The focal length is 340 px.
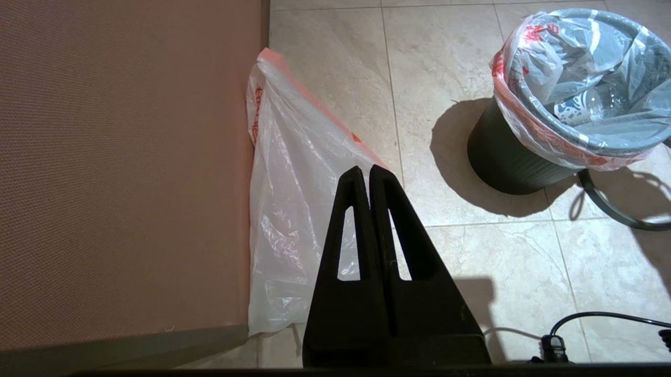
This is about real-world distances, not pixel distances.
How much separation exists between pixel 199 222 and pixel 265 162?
18.5cm

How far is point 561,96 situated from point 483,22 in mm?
396

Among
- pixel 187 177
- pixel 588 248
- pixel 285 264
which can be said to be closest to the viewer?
pixel 187 177

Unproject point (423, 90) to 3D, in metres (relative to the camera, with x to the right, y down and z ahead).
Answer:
(0.214, -0.243, 0.820)

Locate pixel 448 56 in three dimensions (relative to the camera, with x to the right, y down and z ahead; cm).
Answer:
(28.7, -33.8, 85.3)

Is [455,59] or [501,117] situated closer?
[501,117]

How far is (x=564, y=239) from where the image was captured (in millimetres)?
702

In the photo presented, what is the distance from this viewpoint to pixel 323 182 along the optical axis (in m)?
0.54

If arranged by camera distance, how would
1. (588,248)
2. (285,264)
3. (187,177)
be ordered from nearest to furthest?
(187,177) < (285,264) < (588,248)

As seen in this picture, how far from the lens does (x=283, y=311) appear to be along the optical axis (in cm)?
52.7

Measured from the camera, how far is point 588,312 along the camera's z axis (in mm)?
655

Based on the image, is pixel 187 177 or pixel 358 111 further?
pixel 358 111

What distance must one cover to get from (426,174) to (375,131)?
5.87 inches

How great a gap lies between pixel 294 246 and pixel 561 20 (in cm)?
55.0

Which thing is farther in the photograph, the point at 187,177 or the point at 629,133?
the point at 629,133

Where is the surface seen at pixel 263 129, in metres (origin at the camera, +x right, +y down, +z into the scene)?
(-0.103, -0.093, 0.511)

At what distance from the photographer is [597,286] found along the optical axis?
26.47 inches

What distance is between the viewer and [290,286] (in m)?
0.48

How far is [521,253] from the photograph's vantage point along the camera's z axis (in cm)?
69.4

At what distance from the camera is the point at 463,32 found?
34.62 inches

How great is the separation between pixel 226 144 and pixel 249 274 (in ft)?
0.61

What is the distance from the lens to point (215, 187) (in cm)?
39.1

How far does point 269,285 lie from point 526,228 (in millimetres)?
543
